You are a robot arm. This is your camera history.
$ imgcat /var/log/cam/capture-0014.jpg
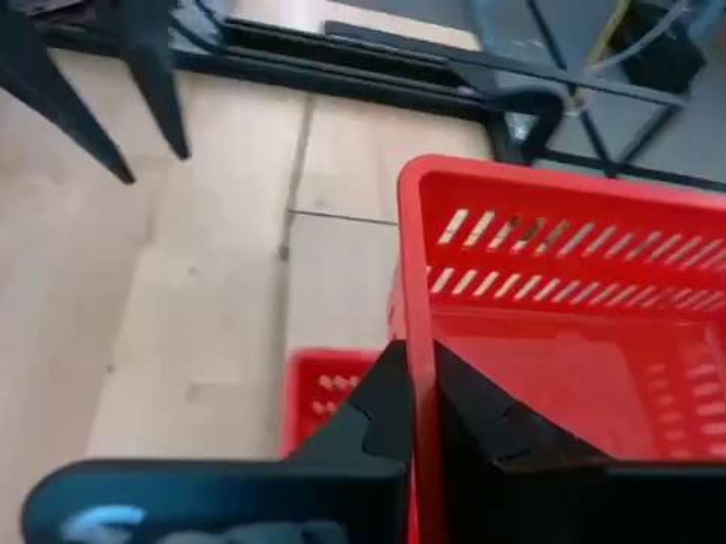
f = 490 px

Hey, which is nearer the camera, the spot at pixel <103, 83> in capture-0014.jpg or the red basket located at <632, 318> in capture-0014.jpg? Between the spot at pixel <103, 83> in capture-0014.jpg and the red basket located at <632, 318> in capture-0014.jpg, the one closer to the camera is the red basket located at <632, 318> in capture-0014.jpg.
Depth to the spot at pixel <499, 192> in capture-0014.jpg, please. The range from the camera to the spot at pixel <499, 192> in capture-0014.jpg is 13.0 cm.
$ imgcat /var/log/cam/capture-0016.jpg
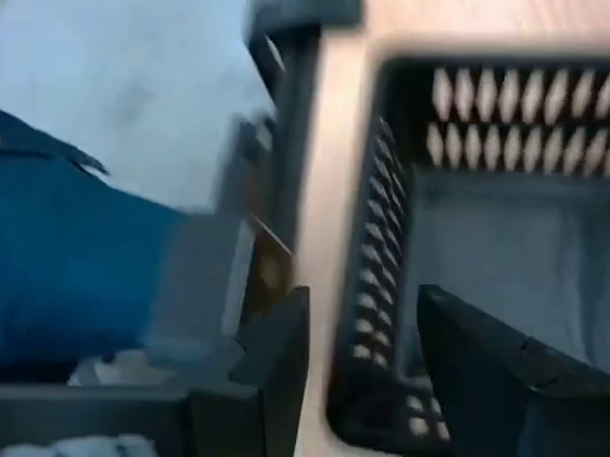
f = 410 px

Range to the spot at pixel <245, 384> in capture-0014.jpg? The range from the camera to the spot at pixel <245, 384> in capture-0014.jpg is 30.2 cm.
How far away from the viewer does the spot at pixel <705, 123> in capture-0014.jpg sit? The estimated depth of the spot at pixel <705, 123> in capture-0014.jpg from the camera is 274.3 cm.
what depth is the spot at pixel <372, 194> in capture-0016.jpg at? Looking through the camera, the spot at pixel <372, 194> in capture-0016.jpg is about 12.6 cm away.
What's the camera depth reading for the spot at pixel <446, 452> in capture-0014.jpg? The spot at pixel <446, 452> in capture-0014.jpg has a depth from the camera of 7.8 cm.
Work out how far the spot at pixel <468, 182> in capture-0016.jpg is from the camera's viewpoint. The spot at pixel <468, 182> in capture-0016.jpg appears at a camera distance of 16.5 cm.
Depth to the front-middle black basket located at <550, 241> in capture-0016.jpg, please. The camera is separated from the front-middle black basket located at <550, 241> in capture-0016.jpg by 15.0 cm.
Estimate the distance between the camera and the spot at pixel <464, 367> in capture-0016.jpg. The spot at pixel <464, 367> in capture-0016.jpg sits 7.7 cm from the camera.
